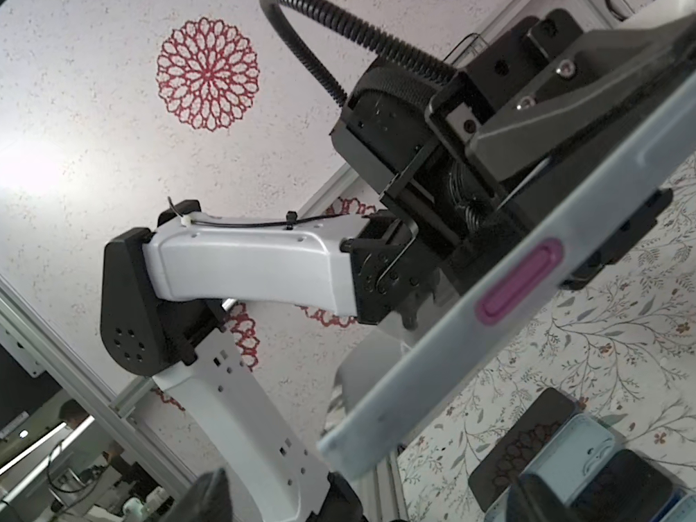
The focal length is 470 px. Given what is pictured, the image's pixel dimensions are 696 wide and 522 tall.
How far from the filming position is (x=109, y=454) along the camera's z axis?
3.044ft

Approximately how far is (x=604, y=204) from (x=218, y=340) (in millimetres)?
407

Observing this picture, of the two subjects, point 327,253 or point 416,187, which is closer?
point 416,187

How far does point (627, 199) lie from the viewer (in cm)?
9.1

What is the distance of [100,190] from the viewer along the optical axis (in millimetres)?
787

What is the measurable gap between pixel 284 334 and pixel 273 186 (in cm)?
23.5

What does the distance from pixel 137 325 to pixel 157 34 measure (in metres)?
0.555

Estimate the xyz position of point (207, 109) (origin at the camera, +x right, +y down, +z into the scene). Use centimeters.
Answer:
(-23.1, -23.6, 77.2)

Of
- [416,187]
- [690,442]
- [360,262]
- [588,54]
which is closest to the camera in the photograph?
[588,54]

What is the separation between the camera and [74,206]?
2.595 ft

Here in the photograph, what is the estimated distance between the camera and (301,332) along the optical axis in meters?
0.808

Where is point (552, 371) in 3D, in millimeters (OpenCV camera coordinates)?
(264, 131, 591)

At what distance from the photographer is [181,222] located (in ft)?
1.289

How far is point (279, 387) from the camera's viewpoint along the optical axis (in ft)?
2.683

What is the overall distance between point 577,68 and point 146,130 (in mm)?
750

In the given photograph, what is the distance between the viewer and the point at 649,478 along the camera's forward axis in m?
0.367

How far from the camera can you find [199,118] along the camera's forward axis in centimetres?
77.3

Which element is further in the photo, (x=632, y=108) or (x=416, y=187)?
(x=416, y=187)

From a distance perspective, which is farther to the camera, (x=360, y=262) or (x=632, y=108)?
(x=360, y=262)

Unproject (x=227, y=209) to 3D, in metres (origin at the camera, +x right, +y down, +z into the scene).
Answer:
(-0.200, -0.084, 0.785)

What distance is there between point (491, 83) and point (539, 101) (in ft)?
0.092

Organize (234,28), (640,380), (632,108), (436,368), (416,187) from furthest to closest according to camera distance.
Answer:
(234,28) → (640,380) → (416,187) → (632,108) → (436,368)

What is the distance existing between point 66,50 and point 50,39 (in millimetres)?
30
